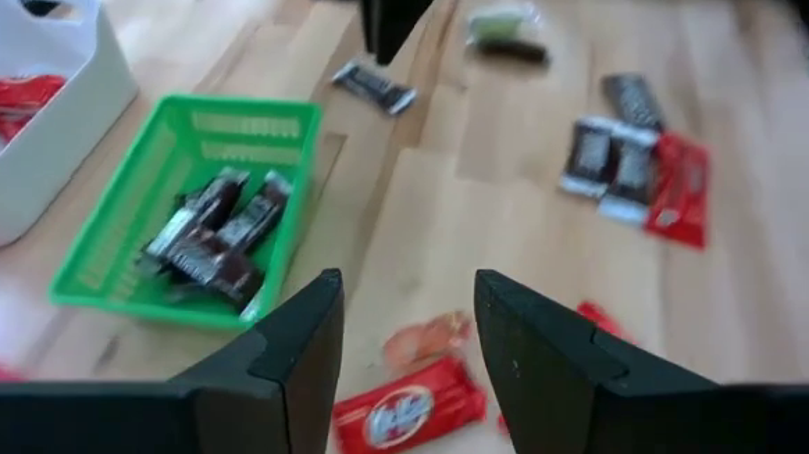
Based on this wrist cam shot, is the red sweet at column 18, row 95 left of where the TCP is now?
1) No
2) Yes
2)
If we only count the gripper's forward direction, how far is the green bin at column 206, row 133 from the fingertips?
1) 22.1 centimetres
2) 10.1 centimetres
1)
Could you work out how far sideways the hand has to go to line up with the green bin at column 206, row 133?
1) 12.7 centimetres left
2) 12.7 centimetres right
1)
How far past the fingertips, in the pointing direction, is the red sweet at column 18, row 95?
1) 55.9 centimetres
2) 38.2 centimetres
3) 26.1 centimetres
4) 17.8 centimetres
3)
